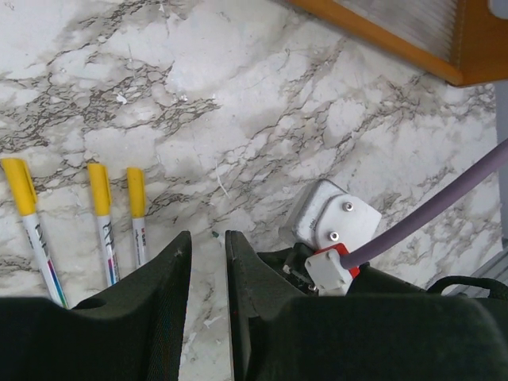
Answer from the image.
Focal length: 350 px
Which side of the white pen at [134, 174], left or right from the camera's view, is nearer to the yellow cap at [15, 167] for a hand to reach in? Answer: left
Which word wrongly describes where the white pen at [134, 174] is relative to the yellow cap at [15, 167], left or right? Answer: left
